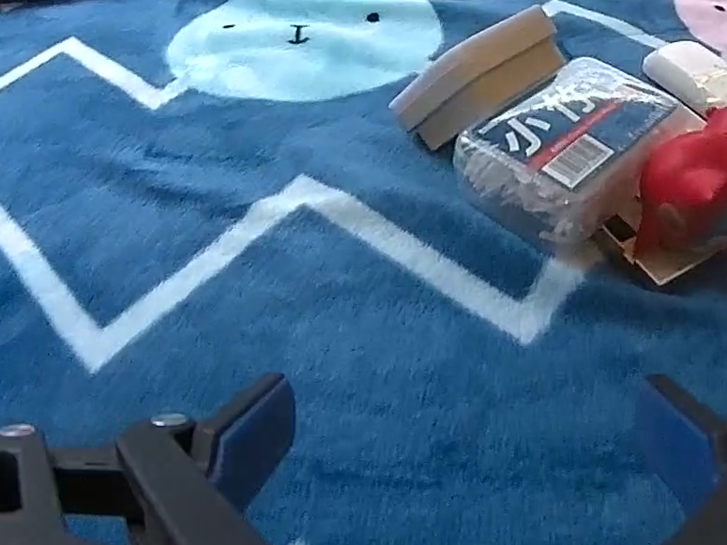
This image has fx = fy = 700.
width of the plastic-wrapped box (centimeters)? Something like 5.6 centimetres.
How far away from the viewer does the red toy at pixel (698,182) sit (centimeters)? Close to 23.4 centimetres.
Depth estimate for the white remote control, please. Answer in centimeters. 33.8 centimetres, roughly.
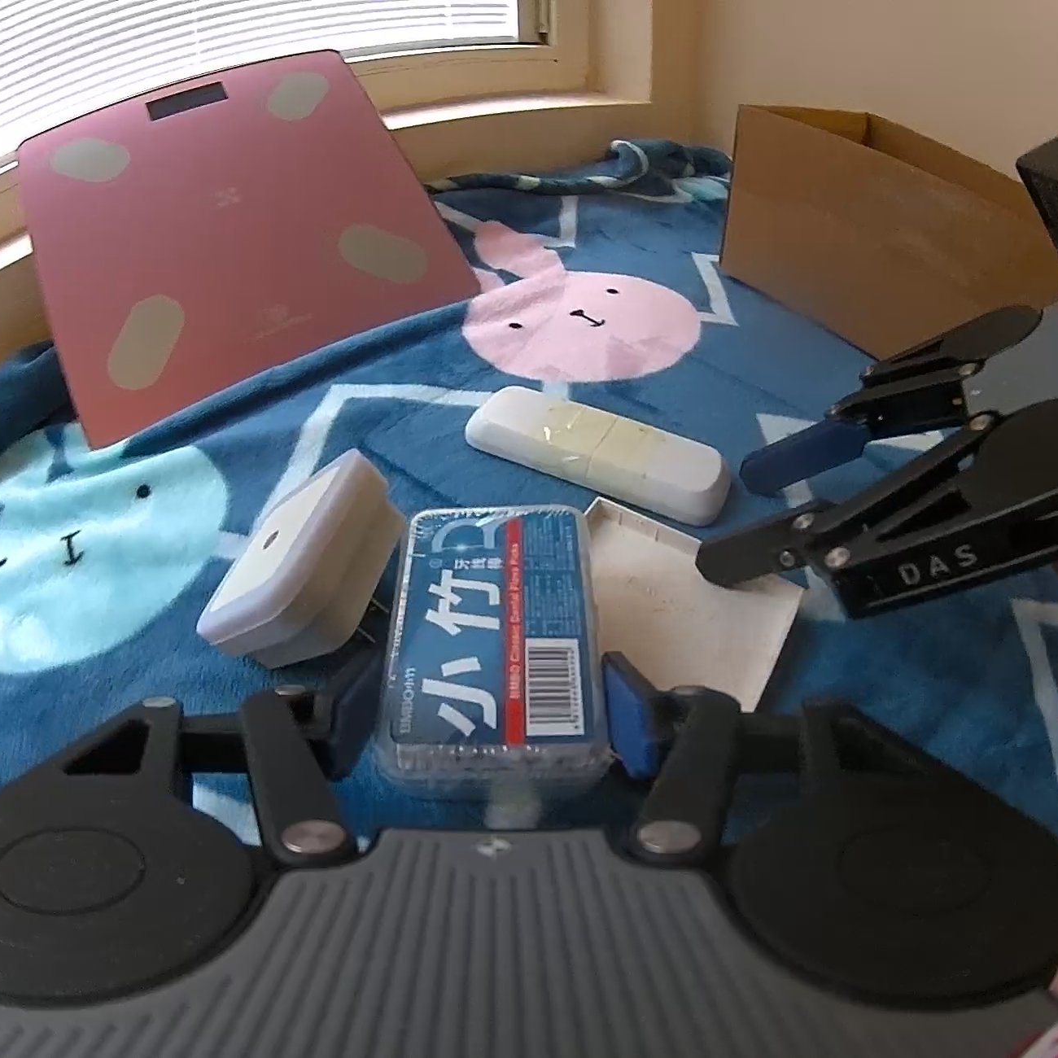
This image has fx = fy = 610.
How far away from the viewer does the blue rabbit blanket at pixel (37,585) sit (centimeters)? Close to 21.1 centimetres.
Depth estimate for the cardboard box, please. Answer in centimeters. 27.4 centimetres, roughly.
